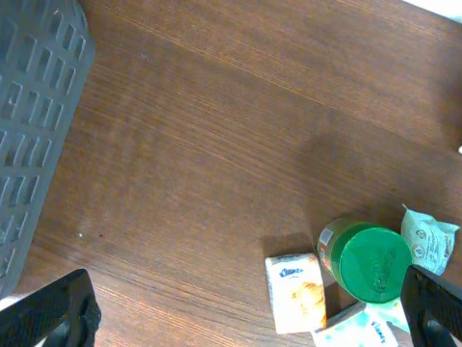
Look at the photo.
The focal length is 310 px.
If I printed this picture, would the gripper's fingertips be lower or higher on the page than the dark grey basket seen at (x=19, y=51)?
lower

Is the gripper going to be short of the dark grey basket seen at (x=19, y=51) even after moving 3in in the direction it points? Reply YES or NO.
YES

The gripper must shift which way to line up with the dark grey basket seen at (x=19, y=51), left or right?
left

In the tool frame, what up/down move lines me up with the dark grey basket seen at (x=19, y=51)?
up: 2.1in

